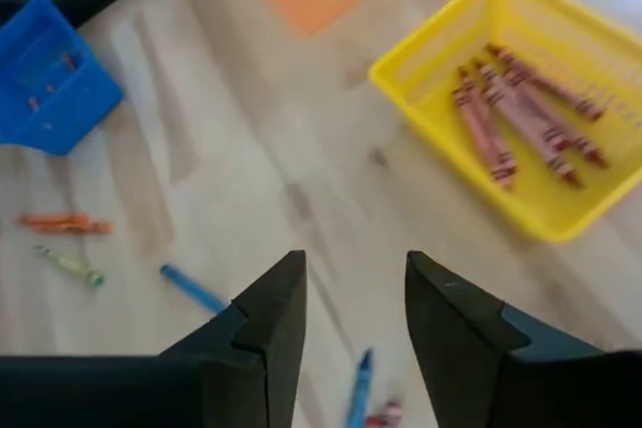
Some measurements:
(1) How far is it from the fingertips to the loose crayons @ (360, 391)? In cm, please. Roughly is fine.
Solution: about 16cm
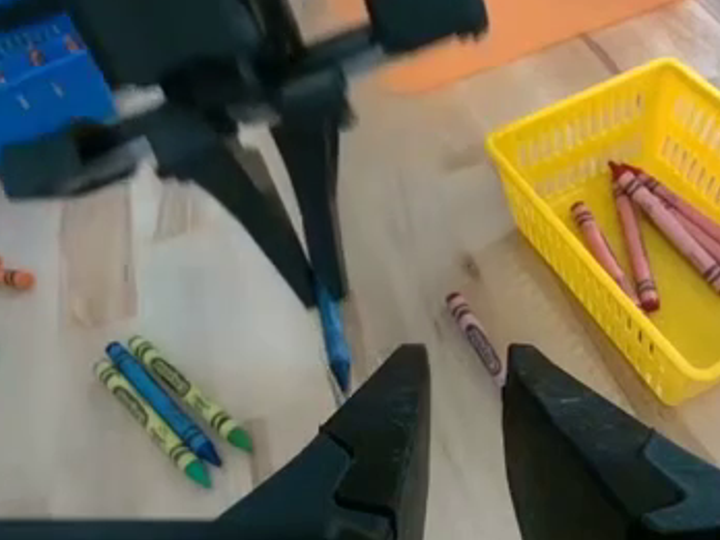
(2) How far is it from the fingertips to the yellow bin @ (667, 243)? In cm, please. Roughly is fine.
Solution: about 26cm
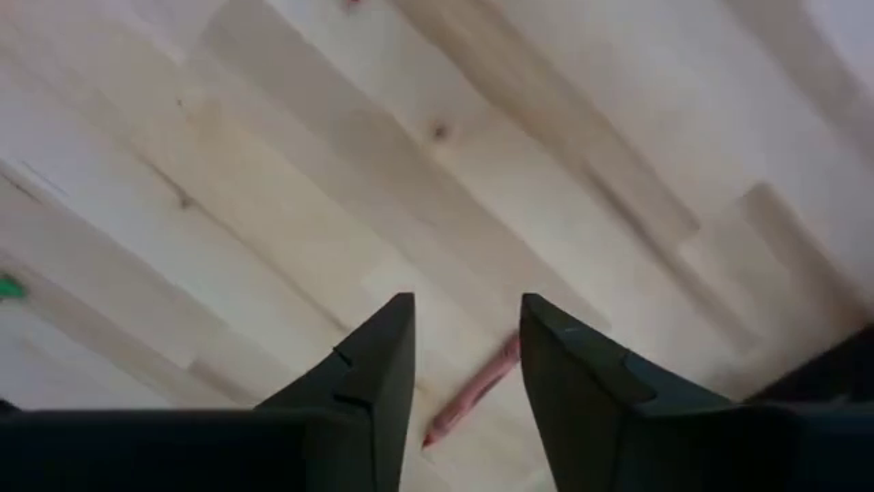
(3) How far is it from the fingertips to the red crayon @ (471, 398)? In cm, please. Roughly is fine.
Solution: about 14cm
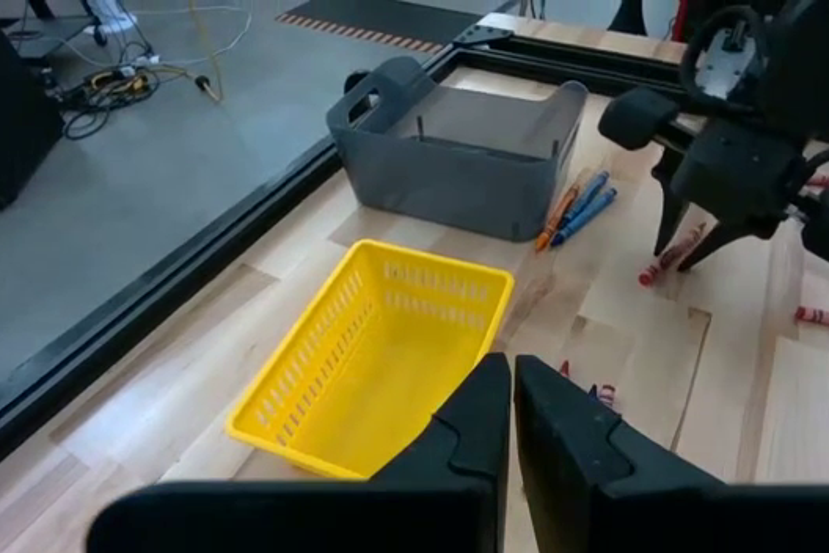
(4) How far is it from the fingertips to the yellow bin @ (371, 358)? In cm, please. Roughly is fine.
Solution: about 25cm
